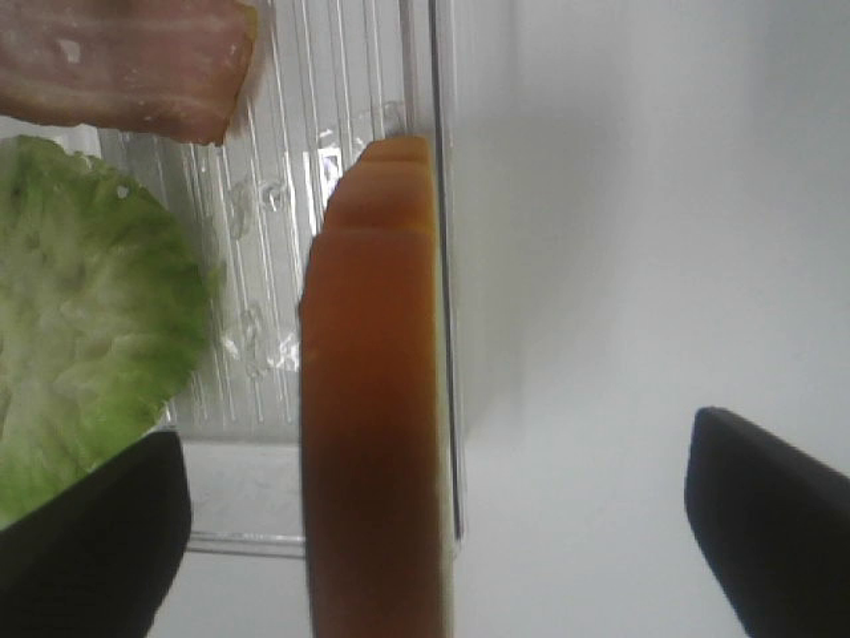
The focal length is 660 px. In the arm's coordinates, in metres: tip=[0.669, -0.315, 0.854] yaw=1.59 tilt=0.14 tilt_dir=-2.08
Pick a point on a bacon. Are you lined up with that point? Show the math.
Bacon: at (128, 65)
Spot straight below the gripper: (426, 466)
Error right in the image ≈ -0.107 m
Error up in the image ≈ 0.072 m
Image right, in the arm's axes = (cos(yaw), sin(yaw)) = (cos(1.59), sin(1.59)) = (-0.019, 1.000)
Image up, in the arm's axes = (-sin(yaw), cos(yaw)) = (-1.000, -0.019)
Move = error right × image right + error up × image up = -0.107 × (-0.019, 1.000) + 0.072 × (-1.000, -0.019) = (-0.070, -0.108) m
New position = tip + move = (0.669, -0.315) + (-0.070, -0.108) = (0.599, -0.423) m
Length of the move = √((-0.070)² + (-0.108)²) = 0.129 m
Lined up (within 0.02 m)? 0.129 ≥ 0.02, so no
